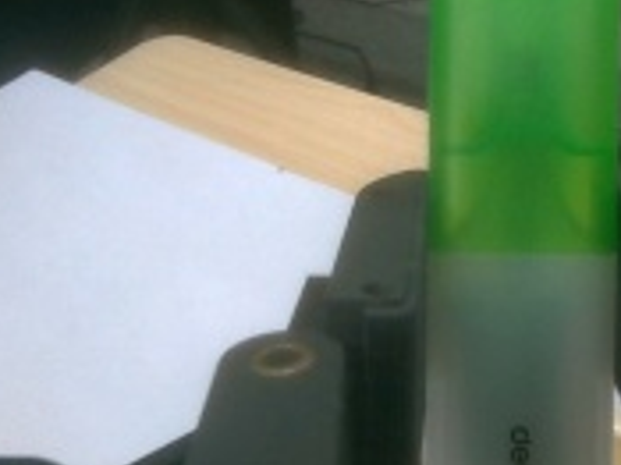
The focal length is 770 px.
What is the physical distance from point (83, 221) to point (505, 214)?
1.101 feet

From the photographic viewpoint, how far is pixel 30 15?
113.2cm

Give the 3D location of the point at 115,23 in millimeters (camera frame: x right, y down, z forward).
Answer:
(-301, -332, 1268)

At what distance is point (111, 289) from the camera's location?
353 millimetres

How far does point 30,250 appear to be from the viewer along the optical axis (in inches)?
14.97

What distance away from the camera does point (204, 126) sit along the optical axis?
0.47 metres

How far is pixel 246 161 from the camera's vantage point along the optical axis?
0.40 metres

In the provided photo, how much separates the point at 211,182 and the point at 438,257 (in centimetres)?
32.3

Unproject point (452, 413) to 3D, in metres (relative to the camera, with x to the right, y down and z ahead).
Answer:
(0.015, 0.019, 0.082)

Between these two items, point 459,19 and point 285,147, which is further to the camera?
point 285,147

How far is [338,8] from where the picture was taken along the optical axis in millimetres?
1912

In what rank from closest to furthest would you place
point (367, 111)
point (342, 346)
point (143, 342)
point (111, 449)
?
point (342, 346)
point (111, 449)
point (143, 342)
point (367, 111)

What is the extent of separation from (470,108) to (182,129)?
0.40 meters

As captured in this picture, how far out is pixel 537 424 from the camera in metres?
0.08

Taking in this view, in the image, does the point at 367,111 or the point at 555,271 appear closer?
the point at 555,271

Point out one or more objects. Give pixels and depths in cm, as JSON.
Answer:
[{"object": "highlighter", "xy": [523, 289], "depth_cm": 7.7}]

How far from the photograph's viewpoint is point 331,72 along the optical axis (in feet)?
5.65
